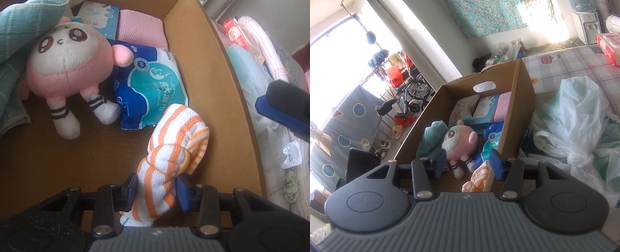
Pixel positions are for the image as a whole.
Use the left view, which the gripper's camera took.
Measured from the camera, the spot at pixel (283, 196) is 34 cm away.
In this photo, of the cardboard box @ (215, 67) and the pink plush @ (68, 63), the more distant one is the cardboard box.
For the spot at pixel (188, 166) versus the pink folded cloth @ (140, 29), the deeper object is the pink folded cloth @ (140, 29).
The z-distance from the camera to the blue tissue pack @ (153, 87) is 20 cm.
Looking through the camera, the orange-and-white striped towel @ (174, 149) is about 14 cm away.
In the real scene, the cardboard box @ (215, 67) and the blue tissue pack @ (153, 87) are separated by 8 cm, point to point.
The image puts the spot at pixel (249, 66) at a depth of 24 cm.
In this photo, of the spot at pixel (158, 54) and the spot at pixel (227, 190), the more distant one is the spot at pixel (158, 54).
